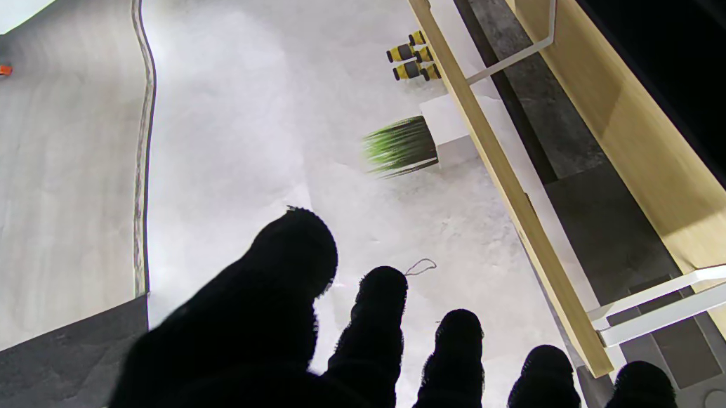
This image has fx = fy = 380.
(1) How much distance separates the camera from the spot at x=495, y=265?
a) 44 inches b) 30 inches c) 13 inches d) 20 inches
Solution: d)
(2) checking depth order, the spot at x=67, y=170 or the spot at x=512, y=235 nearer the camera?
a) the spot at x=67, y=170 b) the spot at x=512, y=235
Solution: b)
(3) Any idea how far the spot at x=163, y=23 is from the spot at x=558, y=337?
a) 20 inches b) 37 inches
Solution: b)
